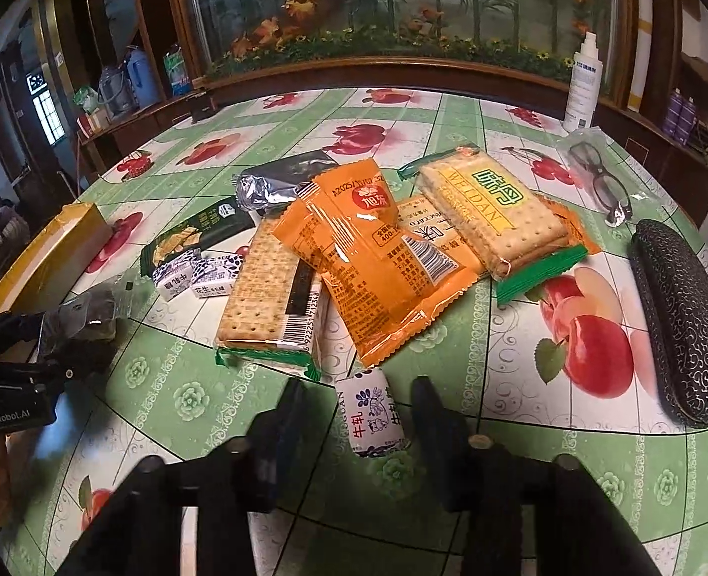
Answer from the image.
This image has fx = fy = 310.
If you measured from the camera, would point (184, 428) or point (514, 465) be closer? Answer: point (514, 465)
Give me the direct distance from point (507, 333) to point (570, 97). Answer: 42.3cm
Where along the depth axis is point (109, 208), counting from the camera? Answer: 30.0cm
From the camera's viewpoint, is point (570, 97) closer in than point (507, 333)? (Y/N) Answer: N
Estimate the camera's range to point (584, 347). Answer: 12.6cm
